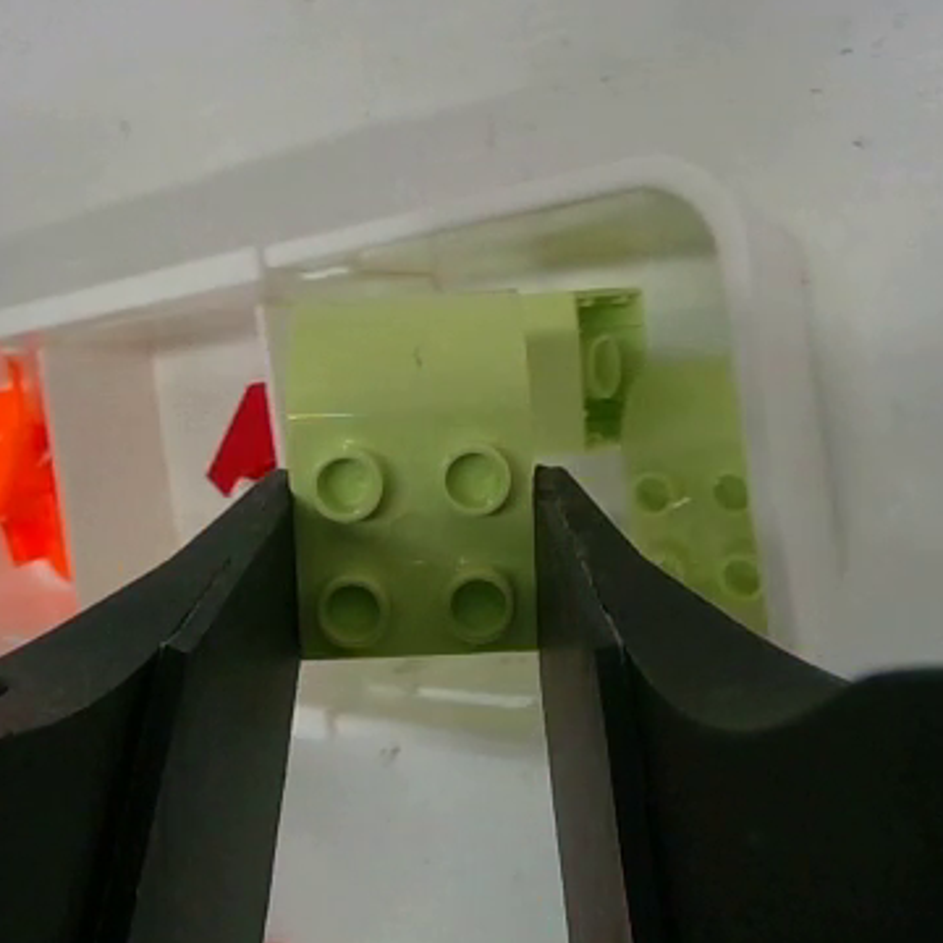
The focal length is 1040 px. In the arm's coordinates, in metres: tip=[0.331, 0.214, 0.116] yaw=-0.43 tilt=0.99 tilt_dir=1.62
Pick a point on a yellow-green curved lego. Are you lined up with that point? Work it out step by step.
Yellow-green curved lego: pixel (409, 430)
Going straight down, the gripper lands at: (422, 492)
Gap right in the image ≈ 0.006 m
Gap up in the image ≈ 0.009 m
Image right, in the arm's axes = (cos(yaw), sin(yaw)) = (cos(-0.43), sin(-0.43)) = (0.909, -0.417)
Image up, in the arm's axes = (-sin(yaw), cos(yaw)) = (0.417, 0.909)
Move = gap right · image right + gap up · image up = 0.006 · (0.909, -0.417) + 0.009 · (0.417, 0.909) = (0.009, 0.006) m
New position = tip + move = (0.331, 0.214) + (0.009, 0.006) = (0.340, 0.220) m
Length of the move = √(0.009² + 0.006²) = 0.011 m
Lined up (within 0.02 m)? 0.011 < 0.02, so yes
